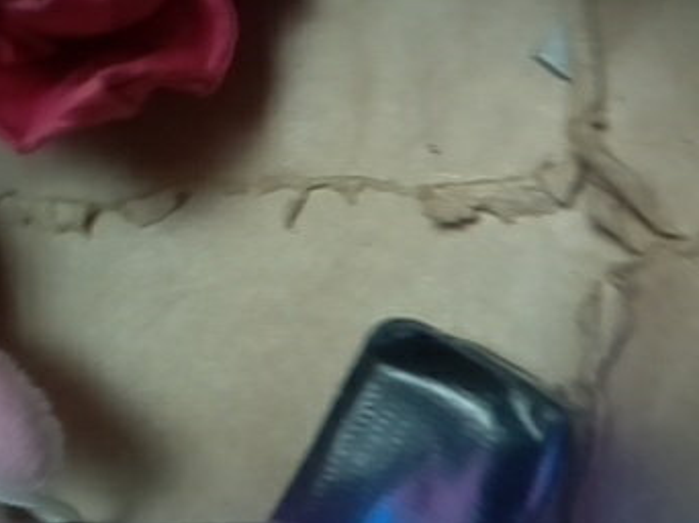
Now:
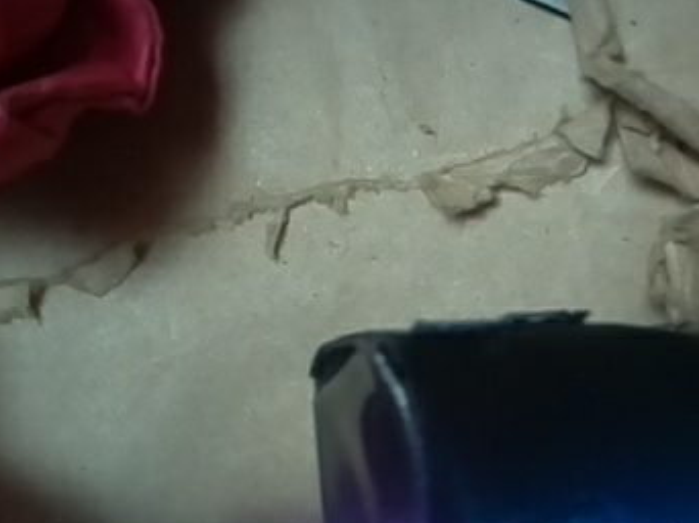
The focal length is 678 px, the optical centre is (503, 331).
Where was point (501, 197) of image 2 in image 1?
[481, 217]
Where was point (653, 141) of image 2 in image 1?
[611, 199]
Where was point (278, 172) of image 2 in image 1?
[306, 158]
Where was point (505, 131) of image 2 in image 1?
[497, 165]
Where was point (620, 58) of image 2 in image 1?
[600, 126]
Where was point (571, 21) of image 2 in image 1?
[570, 85]
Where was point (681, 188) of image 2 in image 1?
[627, 241]
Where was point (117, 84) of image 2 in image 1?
[193, 72]
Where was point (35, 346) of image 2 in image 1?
[81, 256]
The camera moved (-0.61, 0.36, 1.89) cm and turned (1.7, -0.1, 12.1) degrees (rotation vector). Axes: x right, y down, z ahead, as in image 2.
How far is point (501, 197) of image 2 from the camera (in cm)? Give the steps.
Same point in image 1: (481, 217)
Lens distortion: small
With the camera's turn undone = (481, 217) rotated by (-1.7, 0.1, -12.1) degrees = (461, 244)
Shift in y = 244 - 197 = 47 px
Pixels from centre = 244 - 331 = -87 px
Depth = (focal length * move down - pixels from centre * move ahead) / shift = (678 * 0.36 - (-87) * 1.89) / 47 = (244.08 - (-164.43)) / 47 = 408.51 / 47 = 8.7 cm
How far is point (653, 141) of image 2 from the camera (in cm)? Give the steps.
Same point in image 1: (611, 199)
Lens distortion: small
With the camera's turn undone = (611, 199) rotated by (-1.7, 0.1, -12.1) degrees = (584, 200)
Shift in x = 584 - 653 = -69 px
Pixels from centre = 584 - 503 = 81 px
Depth = (focal length * move right - pixels from centre * move ahead) / shift = (678 * (-0.61) - 81 * 1.89) / (-69) = (-413.58 - 153.09) / (-69) = -566.67 / (-69) = 8.2 cm
